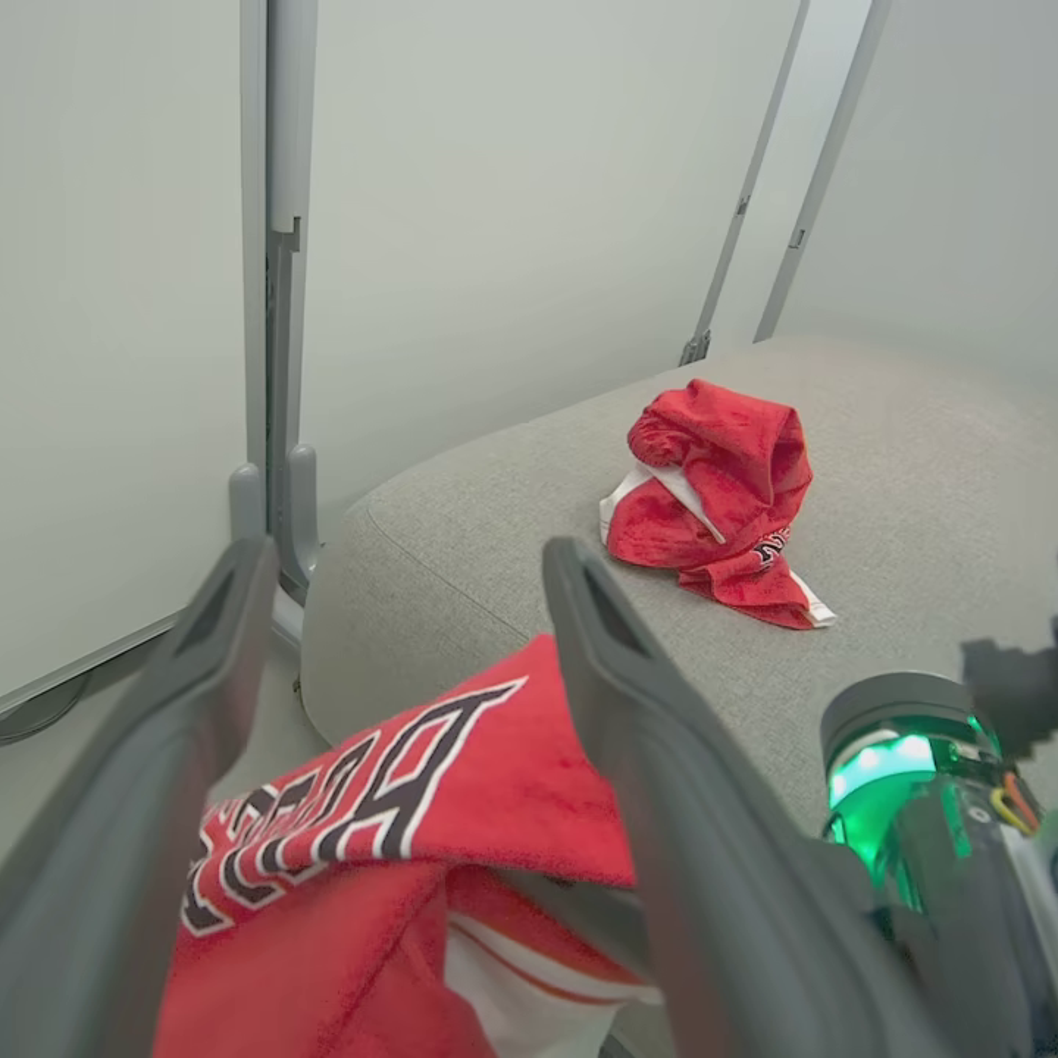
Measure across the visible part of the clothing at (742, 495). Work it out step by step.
Actual size ~ 13.1 cm
Opposite edges: (704, 595), (778, 405)
Size in the image = sqrt((778 - 704)**2 + (595 - 405)**2) = 204 px
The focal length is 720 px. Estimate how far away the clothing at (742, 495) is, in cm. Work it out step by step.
Distance = focal length * actual size / size in the image = 720 * 13.1 / 204 = 46.2 cm
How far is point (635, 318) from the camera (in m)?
1.29
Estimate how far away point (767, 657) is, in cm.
43.2
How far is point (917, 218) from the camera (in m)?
1.19
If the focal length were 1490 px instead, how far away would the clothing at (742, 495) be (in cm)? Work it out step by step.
Distance = focal length * actual size / size in the image = 1490 * 13.1 / 204 = 95.7 cm
